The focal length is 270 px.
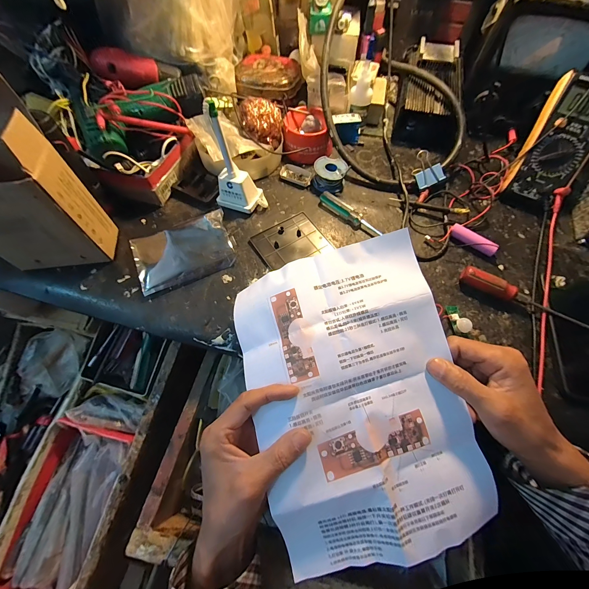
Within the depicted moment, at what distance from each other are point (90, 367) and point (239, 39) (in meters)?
0.64

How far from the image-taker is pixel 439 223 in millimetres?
407

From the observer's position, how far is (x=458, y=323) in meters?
0.33

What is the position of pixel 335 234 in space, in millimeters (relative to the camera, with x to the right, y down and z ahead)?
(61, -88, 399)

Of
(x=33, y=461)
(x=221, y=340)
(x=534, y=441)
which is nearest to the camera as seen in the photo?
(x=534, y=441)

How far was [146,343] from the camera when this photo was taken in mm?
416

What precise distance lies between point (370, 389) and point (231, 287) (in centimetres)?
20.8

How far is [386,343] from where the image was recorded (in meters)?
0.27

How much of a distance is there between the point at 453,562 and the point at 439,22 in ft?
2.75

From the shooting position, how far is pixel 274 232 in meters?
0.39

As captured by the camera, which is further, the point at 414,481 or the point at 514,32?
the point at 514,32

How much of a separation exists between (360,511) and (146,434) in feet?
0.94

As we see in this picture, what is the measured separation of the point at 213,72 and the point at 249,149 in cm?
14.6

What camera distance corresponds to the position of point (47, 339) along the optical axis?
0.42 m

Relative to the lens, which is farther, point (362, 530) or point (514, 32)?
point (514, 32)

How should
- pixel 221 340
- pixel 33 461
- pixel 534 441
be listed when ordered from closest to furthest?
1. pixel 534 441
2. pixel 221 340
3. pixel 33 461

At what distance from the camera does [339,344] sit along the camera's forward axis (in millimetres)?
265

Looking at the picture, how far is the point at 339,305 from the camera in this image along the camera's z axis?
0.28 meters

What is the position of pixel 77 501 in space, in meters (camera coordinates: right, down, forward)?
(-0.290, 0.278, 0.372)

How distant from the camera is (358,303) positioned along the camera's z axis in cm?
27.5

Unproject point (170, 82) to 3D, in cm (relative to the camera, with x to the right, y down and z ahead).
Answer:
(-17.3, -29.7, 38.8)

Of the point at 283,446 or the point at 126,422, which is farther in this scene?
the point at 126,422

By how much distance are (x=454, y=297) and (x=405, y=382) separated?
0.16 meters
